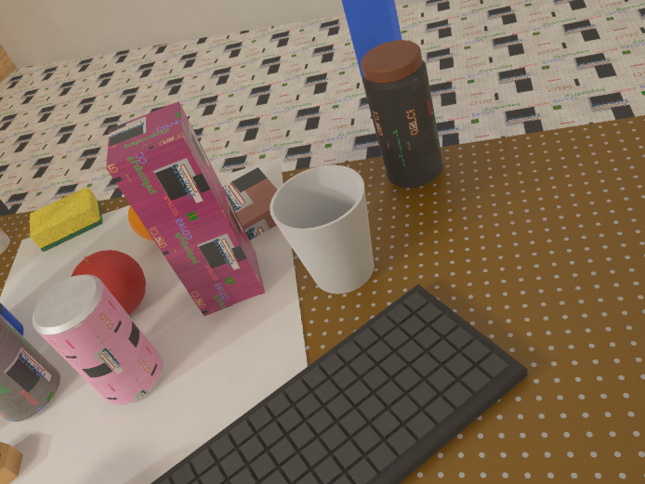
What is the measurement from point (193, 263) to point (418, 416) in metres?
0.26

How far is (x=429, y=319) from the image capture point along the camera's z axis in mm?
515

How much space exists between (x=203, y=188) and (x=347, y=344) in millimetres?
188

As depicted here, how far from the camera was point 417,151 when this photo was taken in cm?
63.1

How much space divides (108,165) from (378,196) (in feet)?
1.02

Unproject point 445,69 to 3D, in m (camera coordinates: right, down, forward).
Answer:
(0.508, -0.714, 2.443)

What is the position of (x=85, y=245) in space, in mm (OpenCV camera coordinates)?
(-314, 5, 771)

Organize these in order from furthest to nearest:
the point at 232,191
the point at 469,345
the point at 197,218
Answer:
the point at 232,191
the point at 197,218
the point at 469,345

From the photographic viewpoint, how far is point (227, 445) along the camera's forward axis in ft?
1.58

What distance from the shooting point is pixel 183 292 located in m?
0.65

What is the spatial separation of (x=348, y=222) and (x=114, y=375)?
0.828 feet

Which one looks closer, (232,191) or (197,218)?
(197,218)

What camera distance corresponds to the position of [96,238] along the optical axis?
0.78 meters

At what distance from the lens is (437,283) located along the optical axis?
0.56m

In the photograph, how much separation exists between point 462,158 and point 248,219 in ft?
0.84

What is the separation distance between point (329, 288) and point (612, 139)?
1.136ft

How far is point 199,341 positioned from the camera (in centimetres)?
59.2

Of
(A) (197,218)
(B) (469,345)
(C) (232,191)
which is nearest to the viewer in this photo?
(B) (469,345)

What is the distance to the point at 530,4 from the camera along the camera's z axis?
2.63m

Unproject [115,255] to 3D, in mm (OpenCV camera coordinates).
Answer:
(-220, 15, 622)

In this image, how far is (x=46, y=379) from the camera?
0.58 metres
